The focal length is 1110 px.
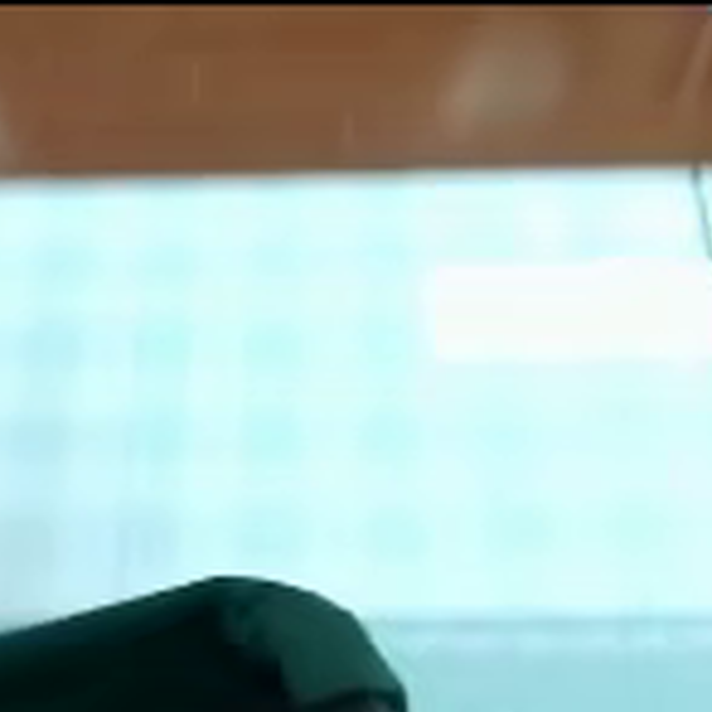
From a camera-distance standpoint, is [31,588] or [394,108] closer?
[31,588]

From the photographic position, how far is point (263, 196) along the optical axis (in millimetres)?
872

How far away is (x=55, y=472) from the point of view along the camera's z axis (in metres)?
0.73

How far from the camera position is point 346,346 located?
0.80 m

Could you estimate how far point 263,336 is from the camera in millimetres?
799

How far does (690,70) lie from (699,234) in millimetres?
170

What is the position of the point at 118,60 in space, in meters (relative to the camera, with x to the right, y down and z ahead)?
(-0.198, -0.244, 0.942)

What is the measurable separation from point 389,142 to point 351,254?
113 millimetres

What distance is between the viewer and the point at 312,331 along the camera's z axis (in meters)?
0.80

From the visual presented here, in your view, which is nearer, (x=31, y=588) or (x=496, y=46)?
(x=31, y=588)

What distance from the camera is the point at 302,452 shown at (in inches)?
29.33

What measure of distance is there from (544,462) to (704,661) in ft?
0.53

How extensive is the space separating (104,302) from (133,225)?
7.5cm

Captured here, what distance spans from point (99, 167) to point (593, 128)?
0.39 m

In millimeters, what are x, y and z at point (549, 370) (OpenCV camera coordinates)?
(136, 11, 793)

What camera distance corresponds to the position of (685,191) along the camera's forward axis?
88.9cm

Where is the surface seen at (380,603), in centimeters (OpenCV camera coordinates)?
(1.5, 15.4, 68.5)

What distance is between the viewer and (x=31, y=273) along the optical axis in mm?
822

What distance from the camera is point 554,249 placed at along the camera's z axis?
85.5 centimetres

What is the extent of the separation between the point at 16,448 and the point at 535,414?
0.35 m
